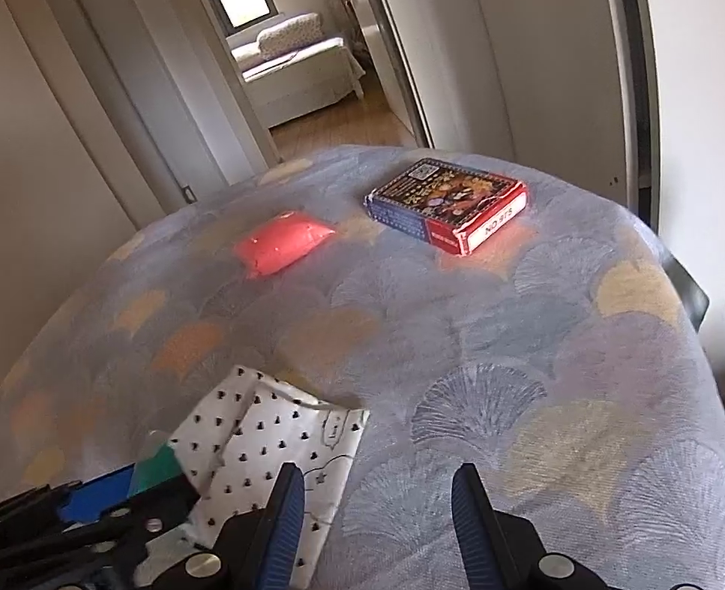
Q1. camera to the point at [552, 530] distance pls
(Unit: cm) Roughly is fine. Leave out the unit.
A1. 13

Q2. Depth reading at the point at [142, 148]? (Unit: cm) Roughly is fine. Leave out the unit.
A2. 209

Q3. Please tell me the depth of the point at [236, 476] as seen from the camera. (Unit: cm) Roughly is fine. Leave out the unit.
A3. 17

Q4. Find the depth of the point at [576, 374]. (Unit: cm) Roughly is fine. Leave out the unit.
A4. 17

Q5. How far away does the point at [708, 458] sit from the point where this was shot? (Unit: cm) Roughly is fine. Leave out the unit.
A5. 12

Q6. Of the two, the point at [458, 580] and the point at [319, 543], which one is farther back?
A6. point at [319, 543]

Q7. The point at [576, 374] is how far from the point at [458, 580]? (Unit: cm) Roughly is fine. Leave out the unit.
A7. 9

